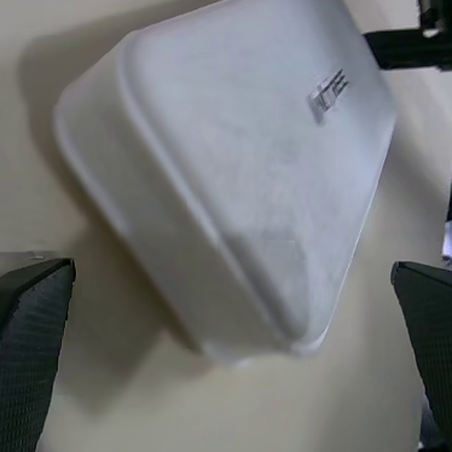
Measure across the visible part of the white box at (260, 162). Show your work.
True size ≈ 7.6 cm
Opposite edges: (165, 21), (342, 282)
Size in pixels = √((342 − 165)² + (282 − 21)²) = 315 px
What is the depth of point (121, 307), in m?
0.11
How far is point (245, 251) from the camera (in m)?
0.10
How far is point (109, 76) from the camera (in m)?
0.09
